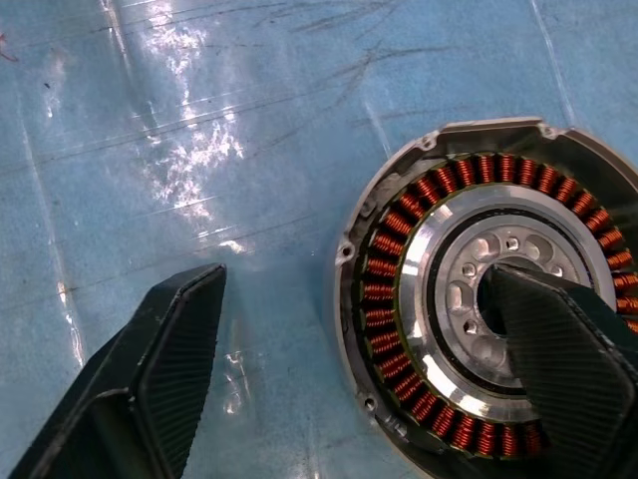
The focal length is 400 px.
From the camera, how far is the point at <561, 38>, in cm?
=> About 14.3 cm.
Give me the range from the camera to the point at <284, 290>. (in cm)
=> About 11.4 cm.
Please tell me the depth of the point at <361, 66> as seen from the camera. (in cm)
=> About 12.8 cm.
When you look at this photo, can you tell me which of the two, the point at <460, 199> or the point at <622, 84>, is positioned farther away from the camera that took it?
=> The point at <622, 84>.
